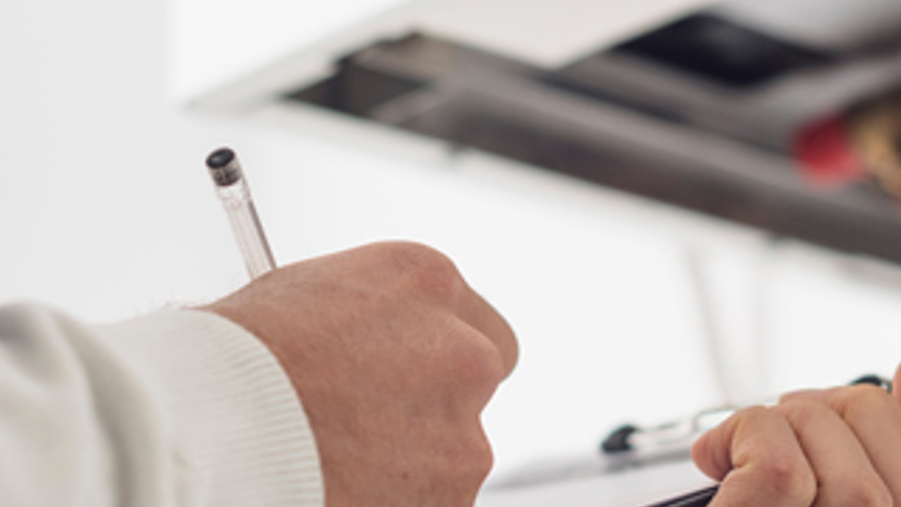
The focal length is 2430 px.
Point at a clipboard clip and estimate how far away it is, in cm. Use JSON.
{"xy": [677, 432], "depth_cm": 88.6}
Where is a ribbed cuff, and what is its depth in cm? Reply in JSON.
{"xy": [235, 457], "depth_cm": 60.0}
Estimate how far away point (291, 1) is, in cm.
118.2
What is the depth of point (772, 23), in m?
1.291
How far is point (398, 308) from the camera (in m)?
0.657
